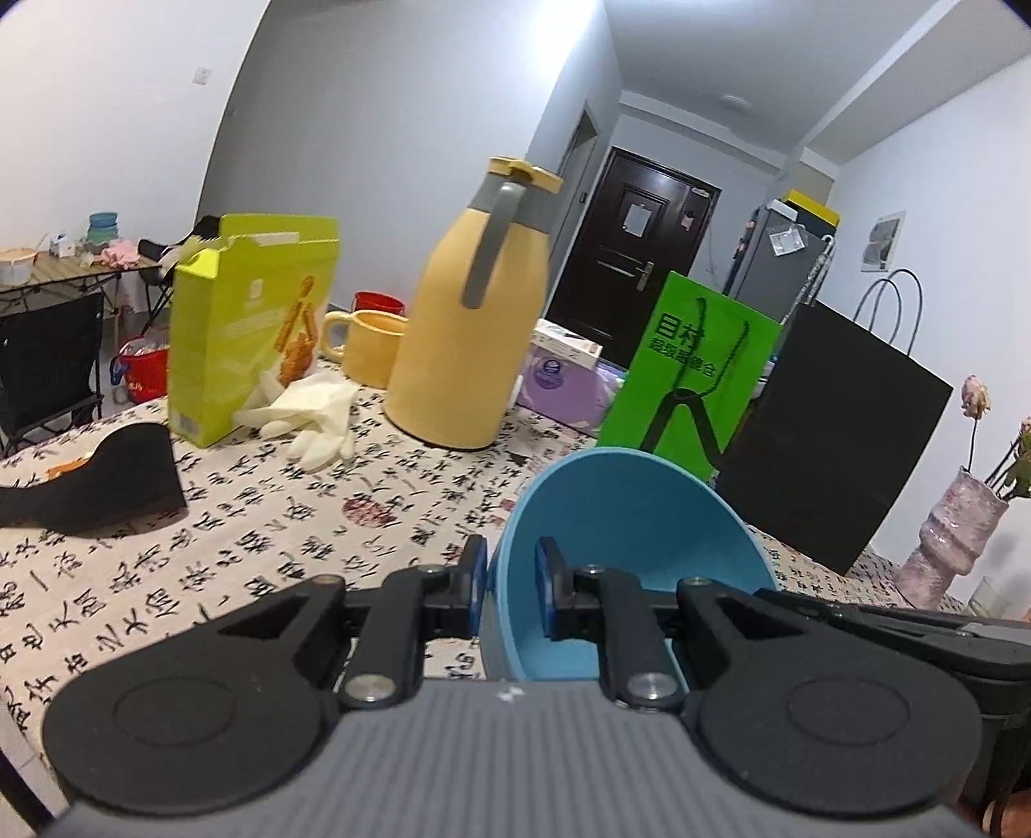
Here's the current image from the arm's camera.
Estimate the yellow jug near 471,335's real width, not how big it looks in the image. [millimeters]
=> 134mm
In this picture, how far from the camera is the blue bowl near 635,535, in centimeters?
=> 22.3cm
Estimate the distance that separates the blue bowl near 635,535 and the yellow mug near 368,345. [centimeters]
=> 46.9cm
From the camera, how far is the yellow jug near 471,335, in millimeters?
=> 482mm
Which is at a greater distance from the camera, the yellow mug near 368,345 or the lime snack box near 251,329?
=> The yellow mug
